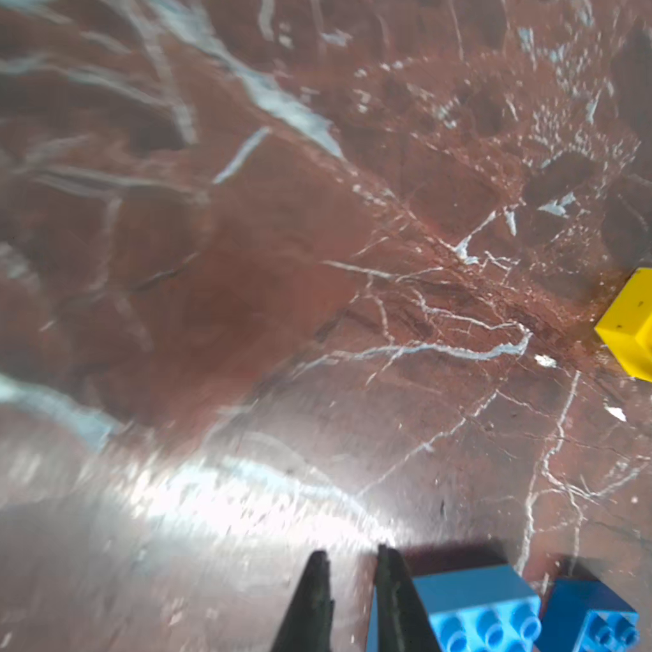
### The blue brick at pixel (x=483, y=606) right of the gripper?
Yes.

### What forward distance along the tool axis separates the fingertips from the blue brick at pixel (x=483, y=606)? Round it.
Around 4 cm.

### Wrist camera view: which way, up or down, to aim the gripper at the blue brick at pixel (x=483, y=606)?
Down.

